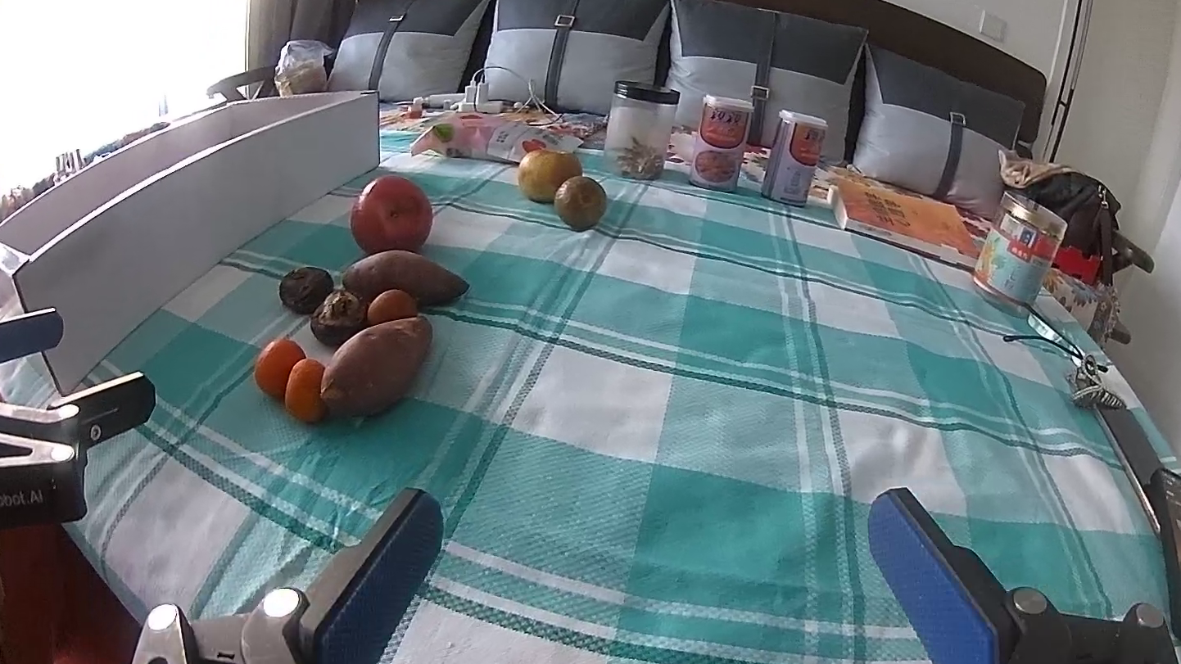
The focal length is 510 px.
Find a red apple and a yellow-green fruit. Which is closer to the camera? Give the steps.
Red apple: at (393, 214), depth ≈ 34.2 cm
Yellow-green fruit: at (549, 173), depth ≈ 47.8 cm
Compare the depths: 34.2 < 47.8
Answer: red apple
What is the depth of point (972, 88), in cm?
119.8
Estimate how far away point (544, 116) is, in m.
1.240
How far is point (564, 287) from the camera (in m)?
0.360
